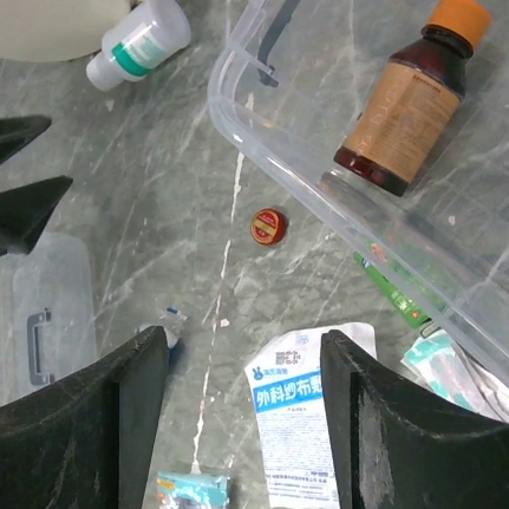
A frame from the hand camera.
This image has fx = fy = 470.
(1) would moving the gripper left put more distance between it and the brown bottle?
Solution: yes
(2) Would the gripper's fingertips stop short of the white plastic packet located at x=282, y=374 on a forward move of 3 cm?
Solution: yes
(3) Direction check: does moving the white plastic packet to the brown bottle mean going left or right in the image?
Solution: right
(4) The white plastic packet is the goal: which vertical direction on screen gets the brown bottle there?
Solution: down
